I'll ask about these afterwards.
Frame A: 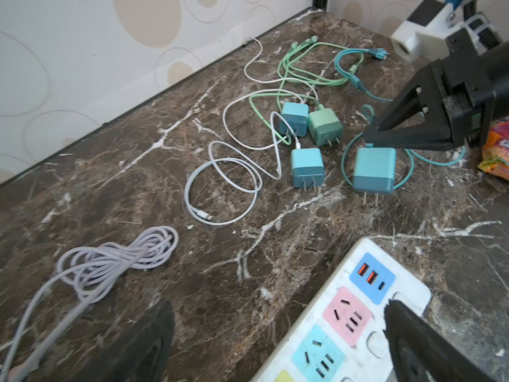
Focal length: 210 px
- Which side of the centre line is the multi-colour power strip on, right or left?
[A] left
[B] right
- B
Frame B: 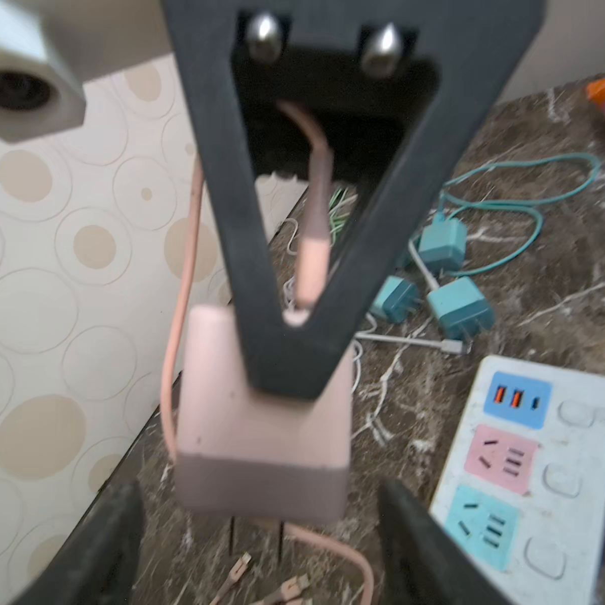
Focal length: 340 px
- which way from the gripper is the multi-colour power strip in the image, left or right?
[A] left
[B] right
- B
